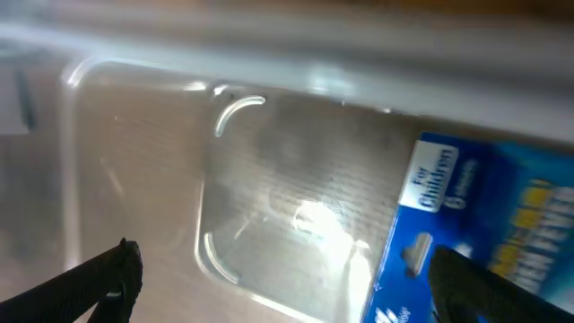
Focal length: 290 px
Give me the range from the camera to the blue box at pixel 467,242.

~10.9 centimeters

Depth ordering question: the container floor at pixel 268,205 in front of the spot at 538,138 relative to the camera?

no

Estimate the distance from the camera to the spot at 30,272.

~24.1 centimeters

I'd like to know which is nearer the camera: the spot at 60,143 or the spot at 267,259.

the spot at 267,259

